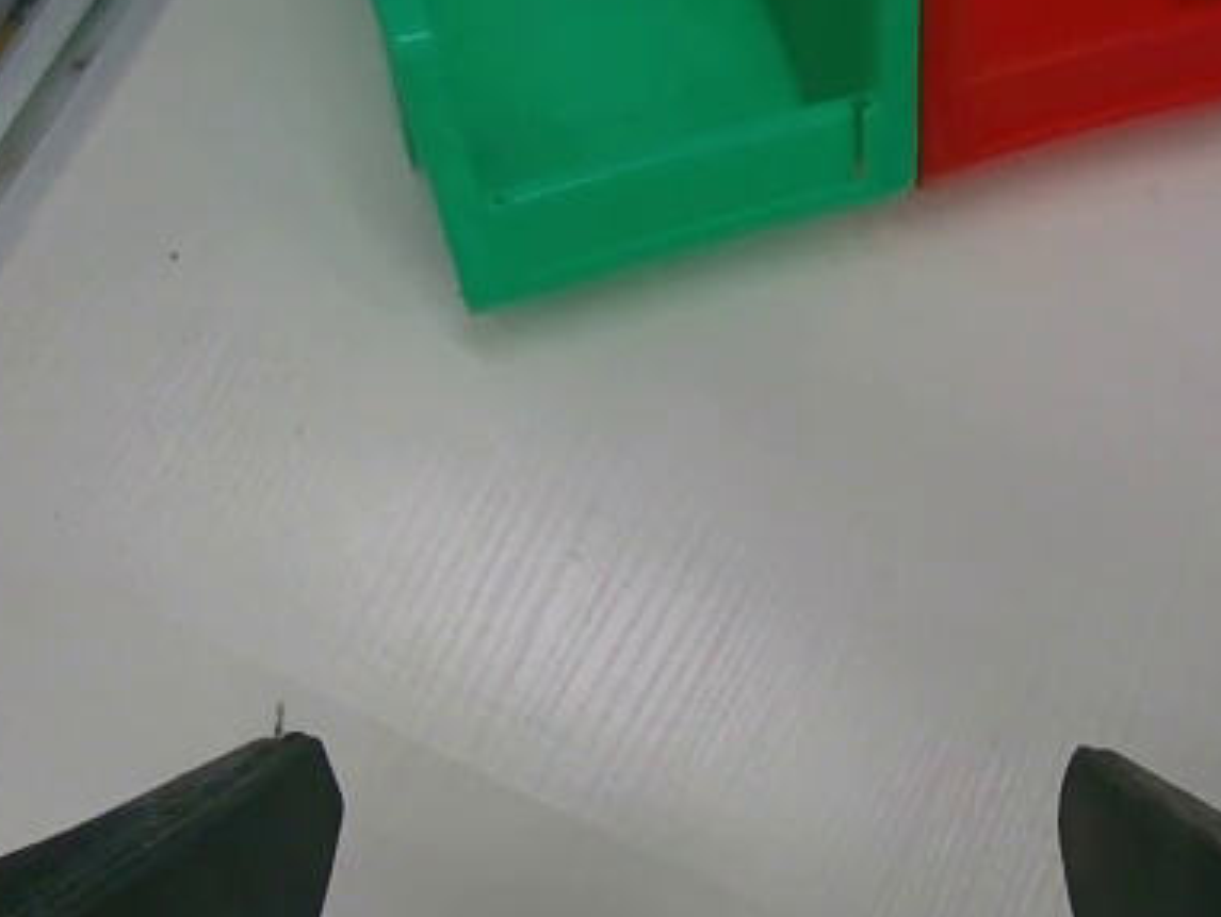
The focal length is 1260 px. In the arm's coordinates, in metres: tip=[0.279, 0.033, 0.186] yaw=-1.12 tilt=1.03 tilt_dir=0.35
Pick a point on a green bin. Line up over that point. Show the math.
Green bin: pixel (656, 71)
Going straight down, the gripper lands at: (617, 778)
Gap right in the picture ≈ 0.007 m
Gap up in the picture ≈ 0.194 m
Picture right, in the arm's axes = (cos(yaw), sin(yaw)) = (cos(-1.12), sin(-1.12)) = (0.436, -0.900)
Picture up, in the arm's axes = (-sin(yaw), cos(yaw)) = (0.900, 0.436)
Move = gap right × picture right + gap up × picture up = 0.007 × (0.436, -0.900) + 0.194 × (0.900, 0.436) = (0.178, 0.078) m
Target = tip + move = (0.279, 0.033) + (0.178, 0.078) = (0.457, 0.111) m
Length of the move = √(0.178² + 0.078²) = 0.194 m
Lined up before the move (within 0.02 m)? 0.194 ≥ 0.02, so no
